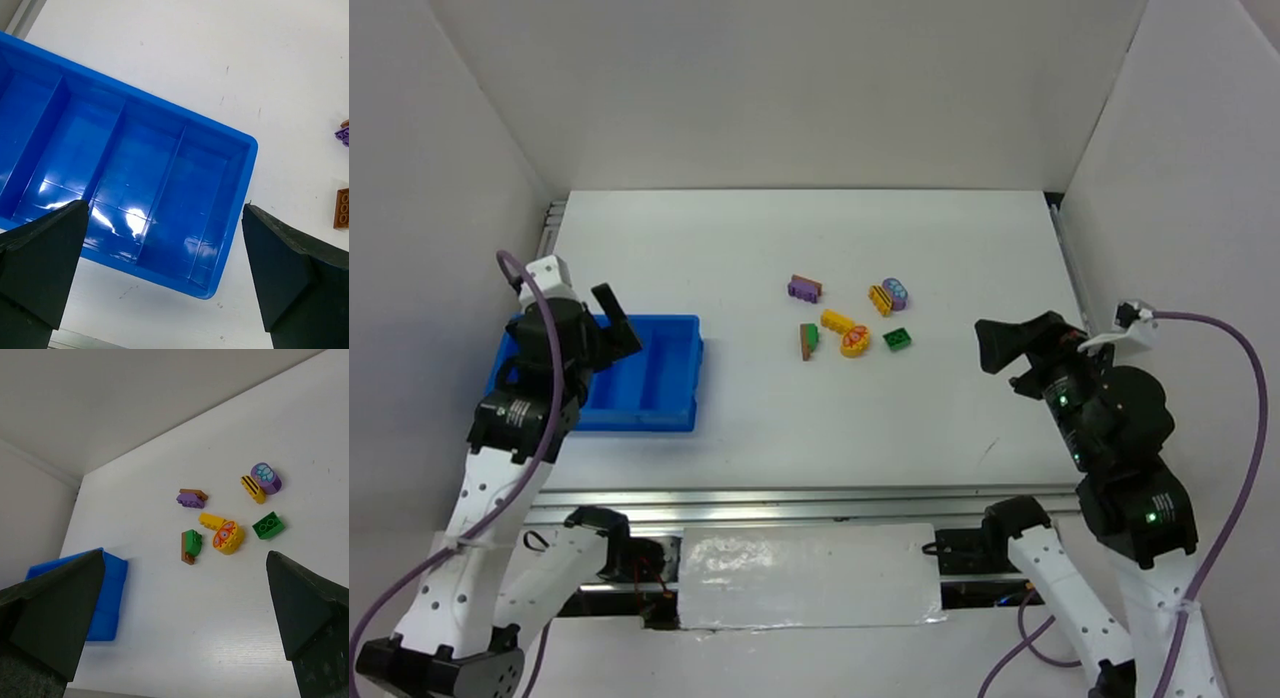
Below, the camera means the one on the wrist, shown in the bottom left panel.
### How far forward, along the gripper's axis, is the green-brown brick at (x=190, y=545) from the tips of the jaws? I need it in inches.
9.9 inches

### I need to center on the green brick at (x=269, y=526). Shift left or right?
Right

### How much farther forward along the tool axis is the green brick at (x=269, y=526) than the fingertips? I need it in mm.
237 millimeters

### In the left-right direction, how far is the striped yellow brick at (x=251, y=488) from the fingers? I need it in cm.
Right: 11.2 centimeters

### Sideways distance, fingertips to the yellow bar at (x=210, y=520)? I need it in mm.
Right: 34 millimeters

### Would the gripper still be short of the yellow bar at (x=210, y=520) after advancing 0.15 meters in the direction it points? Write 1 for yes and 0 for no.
1

